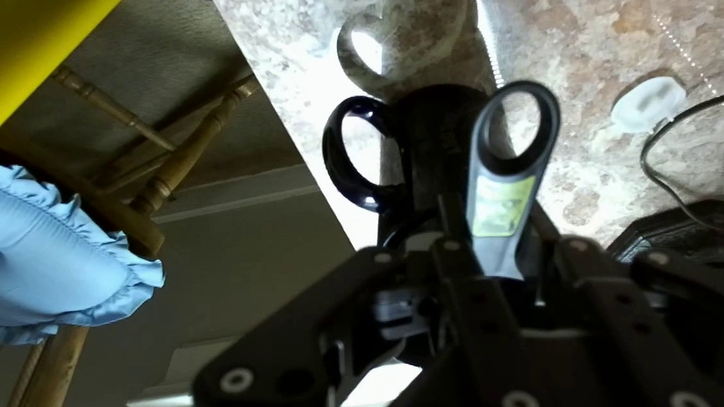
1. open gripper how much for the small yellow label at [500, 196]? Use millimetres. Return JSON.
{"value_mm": 15}
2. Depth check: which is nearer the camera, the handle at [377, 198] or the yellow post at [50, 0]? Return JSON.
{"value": "handle"}
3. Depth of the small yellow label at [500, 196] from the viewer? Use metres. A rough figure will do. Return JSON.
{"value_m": 0.14}
